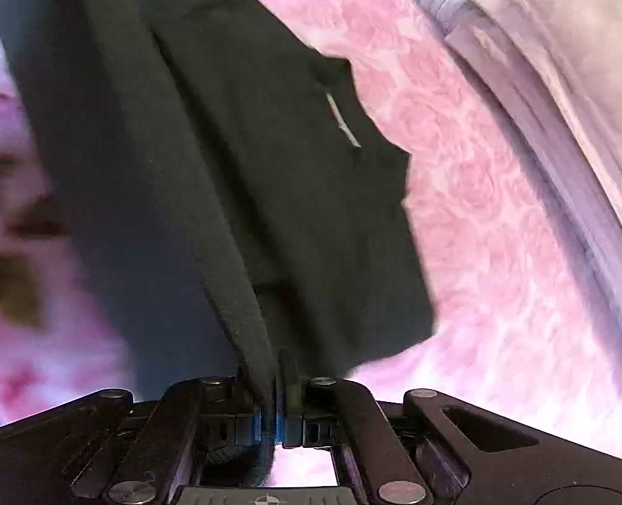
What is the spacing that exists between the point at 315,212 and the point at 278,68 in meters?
0.170

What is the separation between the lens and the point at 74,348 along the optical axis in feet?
0.865

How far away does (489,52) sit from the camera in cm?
64.4

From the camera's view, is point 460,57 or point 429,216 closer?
point 429,216

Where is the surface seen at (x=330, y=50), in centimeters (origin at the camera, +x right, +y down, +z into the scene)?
(2.9, -24.8, 52.8)

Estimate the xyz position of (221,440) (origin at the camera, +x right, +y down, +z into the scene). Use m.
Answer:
(-0.019, 0.041, 0.094)

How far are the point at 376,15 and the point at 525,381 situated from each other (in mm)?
547

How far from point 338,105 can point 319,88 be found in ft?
0.091

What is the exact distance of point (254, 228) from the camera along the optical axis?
37.3cm

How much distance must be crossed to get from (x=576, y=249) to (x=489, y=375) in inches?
12.87

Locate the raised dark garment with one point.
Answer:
(96, 121)

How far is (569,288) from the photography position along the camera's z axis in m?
0.594

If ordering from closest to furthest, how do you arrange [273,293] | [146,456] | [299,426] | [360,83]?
1. [146,456]
2. [299,426]
3. [273,293]
4. [360,83]

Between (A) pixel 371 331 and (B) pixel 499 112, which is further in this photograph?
(B) pixel 499 112

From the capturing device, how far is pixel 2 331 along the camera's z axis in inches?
9.52

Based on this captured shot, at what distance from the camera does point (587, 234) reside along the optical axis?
0.649 meters

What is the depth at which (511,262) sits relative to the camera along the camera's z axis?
1.778 ft

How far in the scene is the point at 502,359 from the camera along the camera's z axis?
47.3 centimetres
